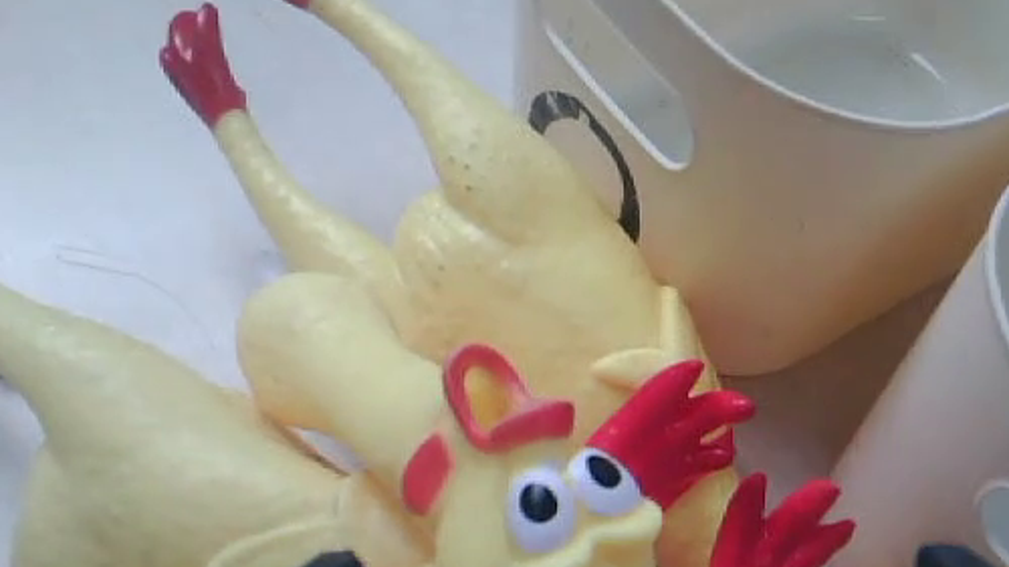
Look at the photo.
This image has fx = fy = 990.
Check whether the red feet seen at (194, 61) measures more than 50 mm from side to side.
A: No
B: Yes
A
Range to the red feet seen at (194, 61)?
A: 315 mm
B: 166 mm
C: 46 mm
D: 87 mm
A
